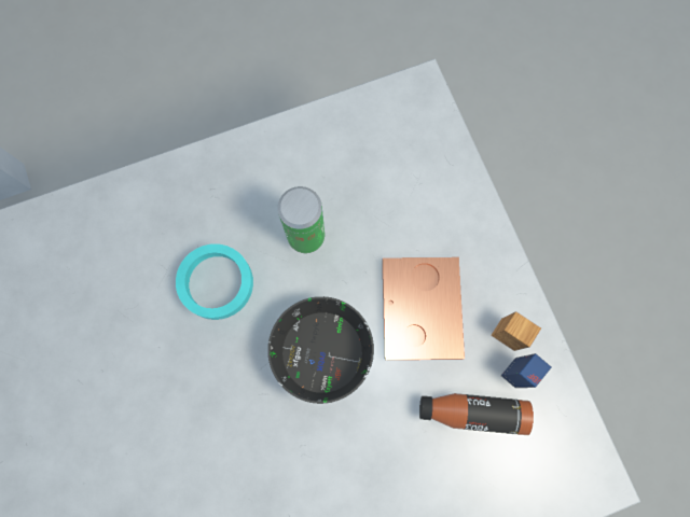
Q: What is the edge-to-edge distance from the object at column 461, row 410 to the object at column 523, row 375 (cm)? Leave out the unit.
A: 1.4
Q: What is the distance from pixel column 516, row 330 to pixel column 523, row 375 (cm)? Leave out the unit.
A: 5.8
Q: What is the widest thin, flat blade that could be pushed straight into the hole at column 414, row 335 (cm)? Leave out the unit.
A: 3.0
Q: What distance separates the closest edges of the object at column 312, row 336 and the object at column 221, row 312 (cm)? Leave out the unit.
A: 6.1
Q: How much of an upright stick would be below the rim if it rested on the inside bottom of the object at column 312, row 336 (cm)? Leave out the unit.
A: 5.7
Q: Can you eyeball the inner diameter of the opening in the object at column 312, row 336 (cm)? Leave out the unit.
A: 12.7
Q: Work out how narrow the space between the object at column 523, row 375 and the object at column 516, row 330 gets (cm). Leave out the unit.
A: 0.8
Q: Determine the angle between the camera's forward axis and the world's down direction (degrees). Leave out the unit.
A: 13
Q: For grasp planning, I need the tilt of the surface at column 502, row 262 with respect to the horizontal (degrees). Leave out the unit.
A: 0
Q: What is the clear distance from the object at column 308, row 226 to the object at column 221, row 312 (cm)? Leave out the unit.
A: 6.3
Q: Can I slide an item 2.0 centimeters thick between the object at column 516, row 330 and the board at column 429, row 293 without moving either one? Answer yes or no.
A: yes
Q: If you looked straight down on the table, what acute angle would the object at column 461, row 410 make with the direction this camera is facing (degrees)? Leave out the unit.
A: 86
